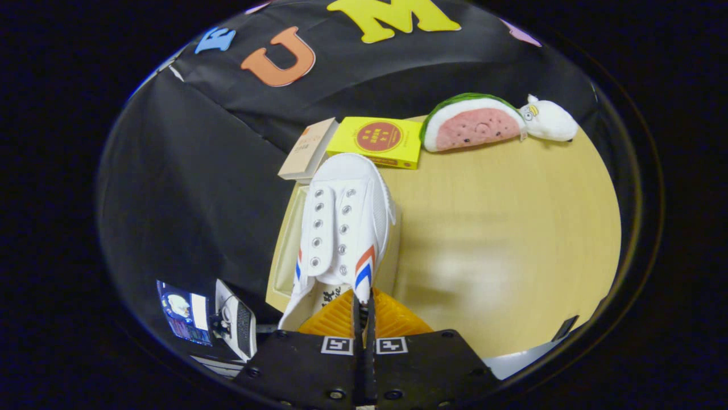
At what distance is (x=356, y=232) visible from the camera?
0.139m

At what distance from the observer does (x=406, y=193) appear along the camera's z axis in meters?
0.454

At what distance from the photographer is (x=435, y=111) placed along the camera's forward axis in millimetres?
370

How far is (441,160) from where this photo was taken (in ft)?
1.470

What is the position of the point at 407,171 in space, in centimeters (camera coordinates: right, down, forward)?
(10.4, -11.7, 48.2)

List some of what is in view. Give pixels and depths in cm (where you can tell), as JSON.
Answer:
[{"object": "watermelon-slice plush", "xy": [472, 124], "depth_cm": 33.6}, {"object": "small white plush", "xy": [549, 121]}, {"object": "wooden table", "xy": [512, 239], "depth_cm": 28.3}, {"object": "yellow box", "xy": [378, 141], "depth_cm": 47.3}, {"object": "tan book", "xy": [307, 149], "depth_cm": 54.3}, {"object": "white shoe", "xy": [344, 228], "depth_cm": 14.4}]

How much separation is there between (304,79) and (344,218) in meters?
0.712

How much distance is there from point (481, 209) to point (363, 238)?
0.328 m

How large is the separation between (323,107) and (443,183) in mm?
586

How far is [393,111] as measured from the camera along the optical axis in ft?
1.987

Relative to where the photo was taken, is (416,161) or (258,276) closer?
(416,161)

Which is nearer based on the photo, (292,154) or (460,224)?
(460,224)

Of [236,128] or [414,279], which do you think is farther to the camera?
[236,128]

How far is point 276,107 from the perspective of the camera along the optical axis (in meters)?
0.616

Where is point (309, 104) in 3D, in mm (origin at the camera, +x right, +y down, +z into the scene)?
(-250, -499, 611)

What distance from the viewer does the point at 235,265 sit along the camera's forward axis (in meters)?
0.756

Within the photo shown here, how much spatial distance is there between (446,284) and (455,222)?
15.0cm

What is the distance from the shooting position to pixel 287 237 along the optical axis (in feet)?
1.177
